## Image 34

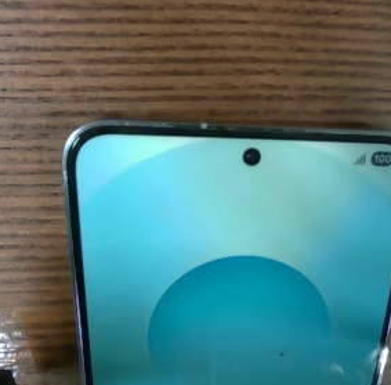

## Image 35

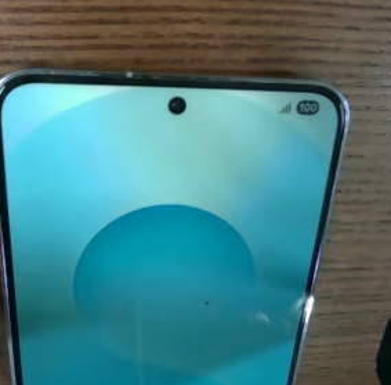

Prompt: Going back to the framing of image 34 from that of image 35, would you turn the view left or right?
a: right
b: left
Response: b: left

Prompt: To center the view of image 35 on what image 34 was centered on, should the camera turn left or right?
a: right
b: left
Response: b: left

